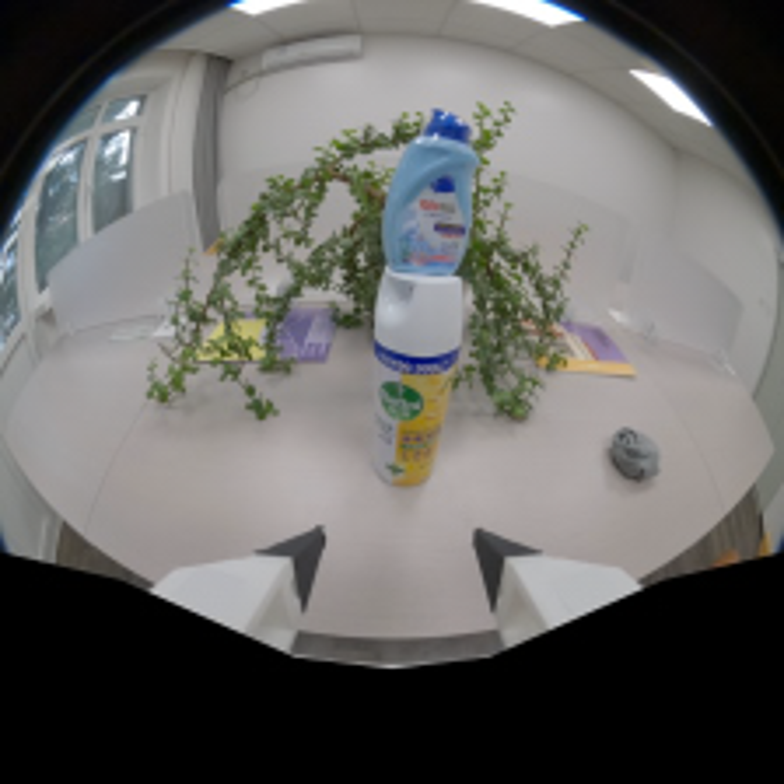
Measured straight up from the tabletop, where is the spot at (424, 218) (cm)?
25.0 cm.
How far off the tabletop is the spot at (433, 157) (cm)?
29.0 cm.
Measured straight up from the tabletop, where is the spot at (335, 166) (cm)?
29.1 cm.
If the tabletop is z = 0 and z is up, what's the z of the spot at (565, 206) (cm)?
27.3 cm.
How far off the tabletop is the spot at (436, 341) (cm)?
17.4 cm.
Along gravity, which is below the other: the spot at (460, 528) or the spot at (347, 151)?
The spot at (460, 528).
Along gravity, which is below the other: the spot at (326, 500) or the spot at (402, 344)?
The spot at (326, 500).
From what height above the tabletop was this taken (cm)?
27.7 cm.
